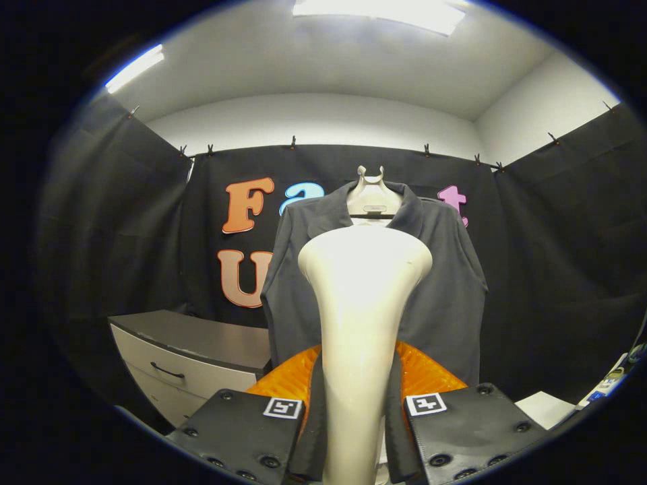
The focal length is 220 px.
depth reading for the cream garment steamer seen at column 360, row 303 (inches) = 4.6
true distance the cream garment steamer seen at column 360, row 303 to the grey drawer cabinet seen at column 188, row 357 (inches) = 19.1
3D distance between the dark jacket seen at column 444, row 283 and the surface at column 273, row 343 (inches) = 14.3
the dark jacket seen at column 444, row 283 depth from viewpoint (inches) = 15.0
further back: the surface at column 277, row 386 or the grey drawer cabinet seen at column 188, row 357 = grey drawer cabinet seen at column 188, row 357
